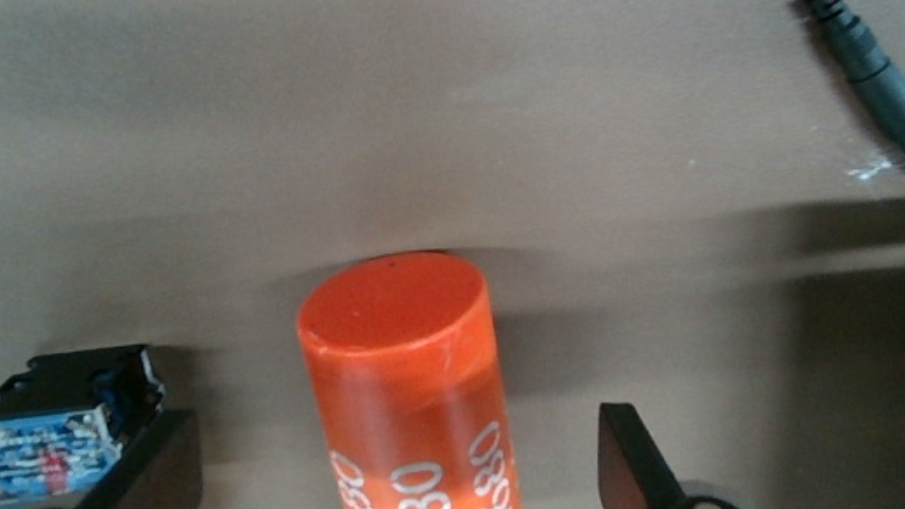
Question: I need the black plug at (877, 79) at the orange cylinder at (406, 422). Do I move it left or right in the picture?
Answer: left

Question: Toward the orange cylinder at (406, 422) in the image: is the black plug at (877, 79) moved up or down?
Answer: down

